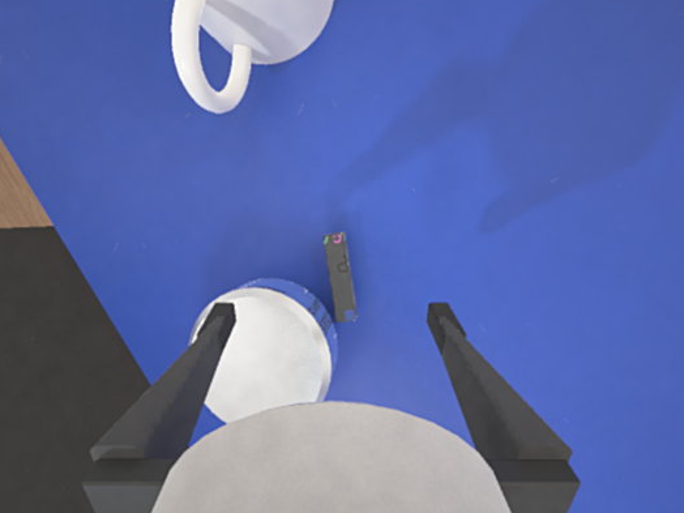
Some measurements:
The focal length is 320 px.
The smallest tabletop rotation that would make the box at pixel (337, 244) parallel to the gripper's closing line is 81 deg.
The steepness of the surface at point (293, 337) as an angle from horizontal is 0 deg.
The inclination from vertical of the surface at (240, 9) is 0 deg.
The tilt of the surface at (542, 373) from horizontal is 0 deg.
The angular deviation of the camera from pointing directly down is 11 deg.
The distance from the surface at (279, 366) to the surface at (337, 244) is 7.4 centimeters.
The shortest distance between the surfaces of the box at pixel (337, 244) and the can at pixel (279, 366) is 0.4 centimeters.
